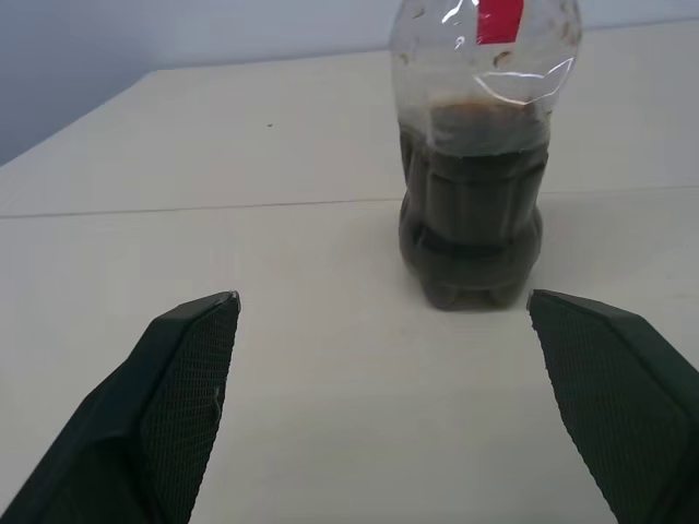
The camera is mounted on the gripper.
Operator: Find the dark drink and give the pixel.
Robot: (472, 224)
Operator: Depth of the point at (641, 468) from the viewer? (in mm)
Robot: 65 millimetres.
